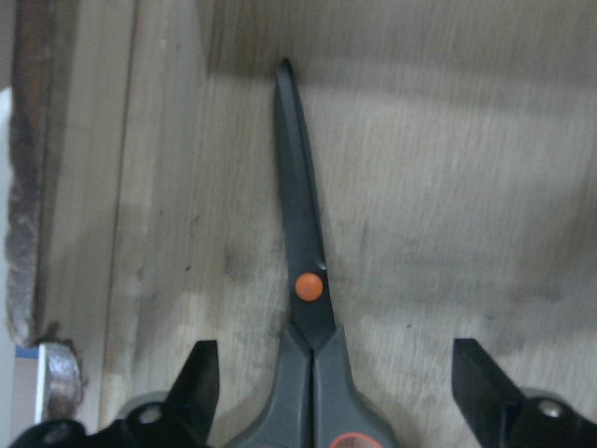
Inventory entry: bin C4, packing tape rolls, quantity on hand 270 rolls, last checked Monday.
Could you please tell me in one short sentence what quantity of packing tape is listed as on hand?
The entry lists 270 rolls on hand.
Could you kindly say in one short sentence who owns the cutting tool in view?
I can't tell from the photo who owns it.
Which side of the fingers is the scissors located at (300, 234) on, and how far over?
Roughly 1.2 cm to the left.
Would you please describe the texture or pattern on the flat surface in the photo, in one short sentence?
The surface has a fine, pale wood-like grain.
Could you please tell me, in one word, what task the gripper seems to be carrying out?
Grasping
